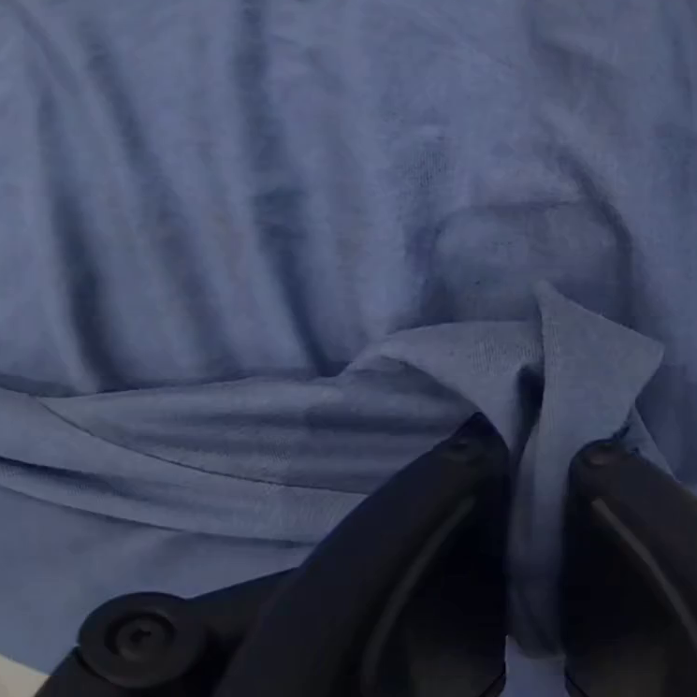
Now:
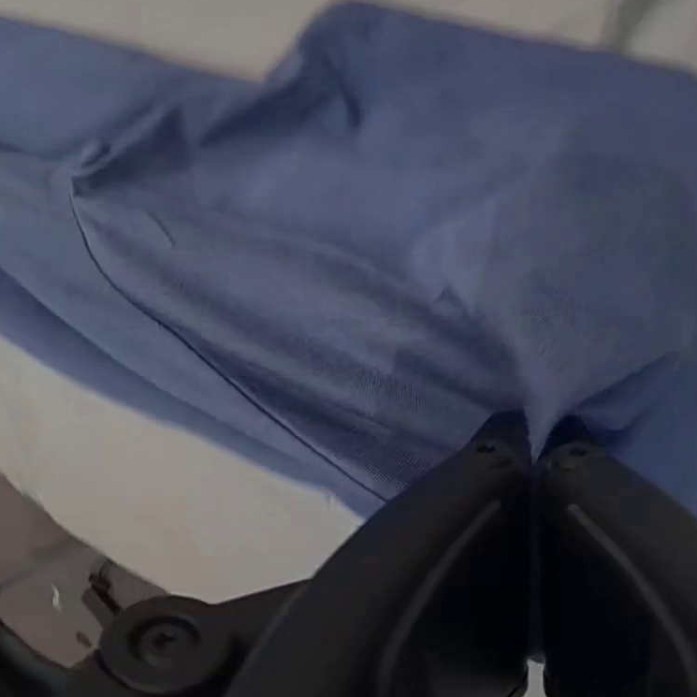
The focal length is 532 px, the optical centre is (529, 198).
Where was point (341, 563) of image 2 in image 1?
on the gripper
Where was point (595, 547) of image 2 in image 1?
on the gripper
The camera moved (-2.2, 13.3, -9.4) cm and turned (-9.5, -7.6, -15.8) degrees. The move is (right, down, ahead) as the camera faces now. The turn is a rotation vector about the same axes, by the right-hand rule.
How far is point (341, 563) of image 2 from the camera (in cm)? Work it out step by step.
Match in image 1: it moves with the camera, so can't triangulate
Depth by eye: about 6.0 cm
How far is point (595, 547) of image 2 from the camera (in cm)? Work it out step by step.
Match in image 1: it moves with the camera, so can't triangulate
Depth by eye: about 6.9 cm
